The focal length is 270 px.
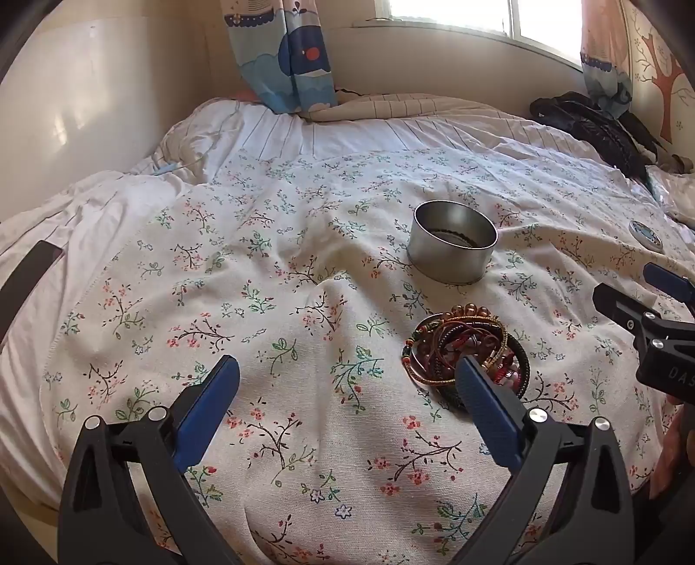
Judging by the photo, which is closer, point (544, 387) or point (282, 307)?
point (544, 387)

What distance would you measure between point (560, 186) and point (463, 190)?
0.841 ft

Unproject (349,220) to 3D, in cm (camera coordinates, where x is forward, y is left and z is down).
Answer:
(34.2, -0.6, -8.2)

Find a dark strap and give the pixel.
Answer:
[26, 278]

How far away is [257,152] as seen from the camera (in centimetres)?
61.1

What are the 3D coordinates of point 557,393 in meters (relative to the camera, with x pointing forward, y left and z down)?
(0.142, -0.162, 0.084)

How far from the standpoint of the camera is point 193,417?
0.07 meters

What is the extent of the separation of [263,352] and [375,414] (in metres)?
0.10

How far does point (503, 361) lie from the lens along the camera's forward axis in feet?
0.59

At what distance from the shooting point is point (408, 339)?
0.684ft

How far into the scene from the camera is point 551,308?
0.741ft

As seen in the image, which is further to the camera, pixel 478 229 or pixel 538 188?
pixel 538 188

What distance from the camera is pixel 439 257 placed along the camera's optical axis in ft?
0.85

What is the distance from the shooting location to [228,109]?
65.6 cm

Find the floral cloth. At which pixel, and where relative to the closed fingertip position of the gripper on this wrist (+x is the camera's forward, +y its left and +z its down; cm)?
(304, 282), offset (17.1, 4.5, -3.5)

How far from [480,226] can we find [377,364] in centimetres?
22.0

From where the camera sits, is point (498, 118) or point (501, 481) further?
point (498, 118)

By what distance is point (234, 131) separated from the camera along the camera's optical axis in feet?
1.96

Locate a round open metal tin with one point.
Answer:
(452, 241)

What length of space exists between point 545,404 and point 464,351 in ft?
0.27
